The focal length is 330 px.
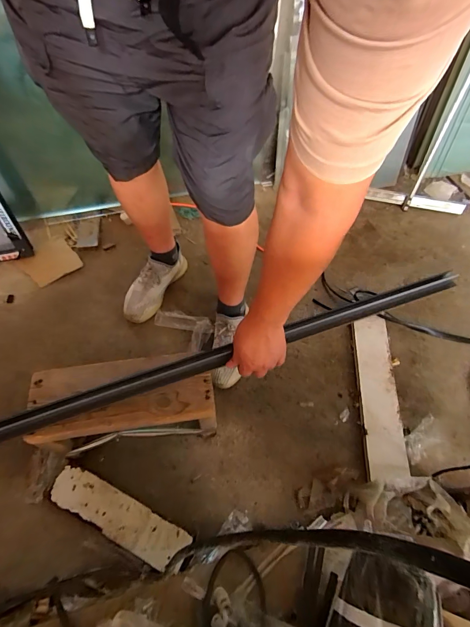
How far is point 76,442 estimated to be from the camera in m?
0.782

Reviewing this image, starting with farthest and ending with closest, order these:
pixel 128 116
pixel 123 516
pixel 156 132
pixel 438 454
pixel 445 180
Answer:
pixel 445 180, pixel 438 454, pixel 123 516, pixel 156 132, pixel 128 116

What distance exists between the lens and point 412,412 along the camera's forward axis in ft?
3.049

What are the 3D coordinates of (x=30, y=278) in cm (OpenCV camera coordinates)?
(-67.4, -11.6, 109.2)

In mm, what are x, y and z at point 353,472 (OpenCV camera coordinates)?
(301, 403, 842)

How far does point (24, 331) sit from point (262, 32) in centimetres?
98.1

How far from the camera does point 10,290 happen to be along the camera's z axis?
1.066 m

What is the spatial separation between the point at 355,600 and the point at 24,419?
2.016ft

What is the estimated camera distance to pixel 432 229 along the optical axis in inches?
53.12

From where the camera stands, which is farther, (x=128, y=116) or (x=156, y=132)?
(x=156, y=132)

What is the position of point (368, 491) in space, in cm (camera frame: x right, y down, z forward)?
(32.1, 42.9, 79.7)

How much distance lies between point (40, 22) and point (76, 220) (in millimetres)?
833

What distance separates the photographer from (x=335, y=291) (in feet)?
3.838

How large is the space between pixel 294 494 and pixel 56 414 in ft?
1.917

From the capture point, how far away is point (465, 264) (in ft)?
4.098

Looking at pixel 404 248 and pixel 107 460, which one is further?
pixel 404 248

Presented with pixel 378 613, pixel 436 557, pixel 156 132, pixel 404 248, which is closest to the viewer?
pixel 436 557

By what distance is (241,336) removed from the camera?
1.952 ft

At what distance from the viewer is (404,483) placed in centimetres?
79.7

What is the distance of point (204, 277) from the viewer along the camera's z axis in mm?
1129

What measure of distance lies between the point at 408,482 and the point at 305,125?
33.95 inches

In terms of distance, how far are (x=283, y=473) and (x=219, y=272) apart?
537mm

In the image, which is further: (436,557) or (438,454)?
(438,454)
